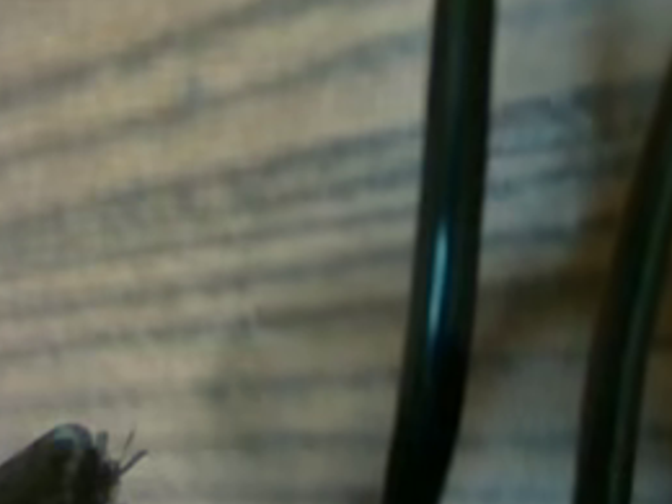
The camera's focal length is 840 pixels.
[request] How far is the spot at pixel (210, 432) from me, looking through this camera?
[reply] 13.2 centimeters
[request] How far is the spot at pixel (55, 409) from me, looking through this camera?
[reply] 14.4 centimeters
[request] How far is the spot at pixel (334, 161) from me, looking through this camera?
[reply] 11.6 centimeters
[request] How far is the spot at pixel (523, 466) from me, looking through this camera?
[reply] 11.1 centimeters
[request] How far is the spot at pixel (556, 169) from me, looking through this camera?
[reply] 10.3 centimeters
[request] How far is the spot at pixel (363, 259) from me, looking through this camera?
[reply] 11.6 centimeters
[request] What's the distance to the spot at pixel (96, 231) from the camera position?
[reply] 13.6 centimeters
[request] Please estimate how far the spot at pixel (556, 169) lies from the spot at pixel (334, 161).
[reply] 3.1 centimeters
